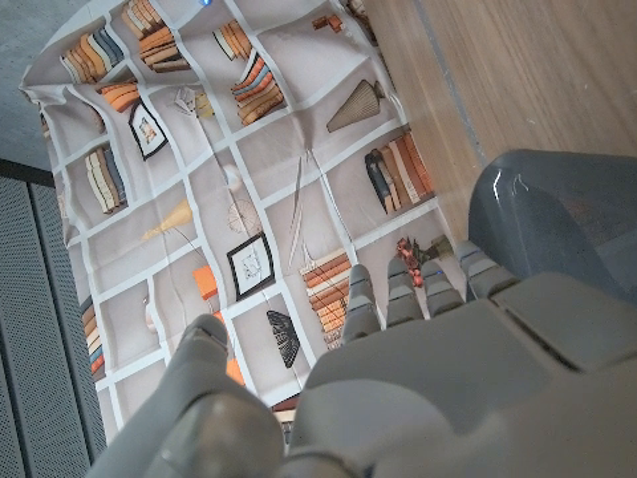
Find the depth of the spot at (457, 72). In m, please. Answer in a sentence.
Seen from the camera, the spot at (457, 72) lies at a depth of 0.289 m.
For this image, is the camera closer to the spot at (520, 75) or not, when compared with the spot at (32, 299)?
Yes
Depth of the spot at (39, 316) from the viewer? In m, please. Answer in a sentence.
In this image, the depth of the spot at (39, 316) is roughly 1.324 m.
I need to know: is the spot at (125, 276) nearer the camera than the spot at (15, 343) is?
Yes
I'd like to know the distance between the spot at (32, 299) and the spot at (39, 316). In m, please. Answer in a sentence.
From the spot at (32, 299) to the spot at (39, 316) it is 0.069 m.
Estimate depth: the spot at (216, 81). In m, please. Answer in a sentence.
The camera is separated from the spot at (216, 81) by 0.734 m.
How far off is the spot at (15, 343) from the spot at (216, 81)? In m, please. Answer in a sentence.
The straight-line distance between the spot at (216, 81) and the spot at (15, 343) is 1.215 m.
